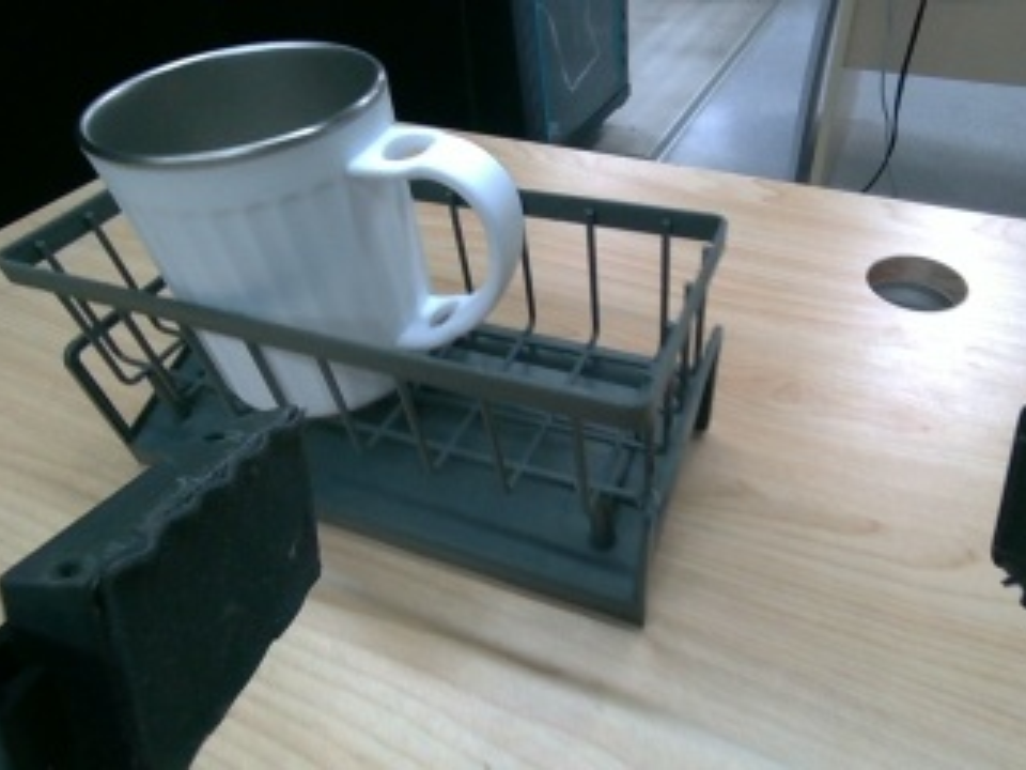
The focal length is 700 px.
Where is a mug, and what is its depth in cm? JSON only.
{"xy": [254, 155], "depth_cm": 17.4}
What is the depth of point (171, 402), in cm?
28.5
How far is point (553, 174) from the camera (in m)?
0.469
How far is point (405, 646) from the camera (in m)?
0.234
